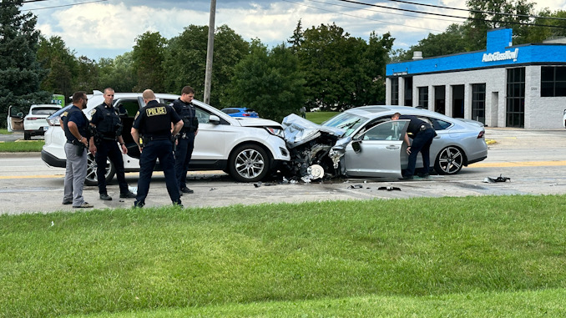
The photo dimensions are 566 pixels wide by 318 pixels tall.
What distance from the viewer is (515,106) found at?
44.6 meters

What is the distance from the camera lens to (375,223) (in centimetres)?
754

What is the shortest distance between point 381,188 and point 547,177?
14.0 feet

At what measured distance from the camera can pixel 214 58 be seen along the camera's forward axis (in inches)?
3031

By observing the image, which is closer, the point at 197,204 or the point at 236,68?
the point at 197,204

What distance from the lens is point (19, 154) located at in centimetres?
2044

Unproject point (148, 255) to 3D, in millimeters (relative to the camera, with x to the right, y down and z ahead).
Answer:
(-1311, 941, 6262)

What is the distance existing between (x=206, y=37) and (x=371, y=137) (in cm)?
6922

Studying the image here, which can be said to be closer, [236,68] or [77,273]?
[77,273]

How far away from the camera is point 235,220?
7766 mm

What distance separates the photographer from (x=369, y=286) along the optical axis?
5.75 metres

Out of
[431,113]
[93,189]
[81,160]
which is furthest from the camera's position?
[431,113]

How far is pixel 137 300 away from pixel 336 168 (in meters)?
7.92

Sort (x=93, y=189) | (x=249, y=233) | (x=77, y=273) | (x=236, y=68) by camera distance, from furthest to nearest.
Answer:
(x=236, y=68), (x=93, y=189), (x=249, y=233), (x=77, y=273)

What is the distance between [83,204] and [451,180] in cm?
732

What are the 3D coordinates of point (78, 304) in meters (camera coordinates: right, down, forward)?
(-1.67, 1.19, 5.26)

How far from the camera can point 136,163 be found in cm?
1200

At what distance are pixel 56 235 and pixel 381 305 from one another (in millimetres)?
3768

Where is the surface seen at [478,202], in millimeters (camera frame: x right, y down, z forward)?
(2726, 604, 8969)

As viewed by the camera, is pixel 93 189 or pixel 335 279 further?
pixel 93 189

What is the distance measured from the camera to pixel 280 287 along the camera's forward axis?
5.64m

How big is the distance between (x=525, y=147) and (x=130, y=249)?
2128 centimetres

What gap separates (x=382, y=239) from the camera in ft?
22.8
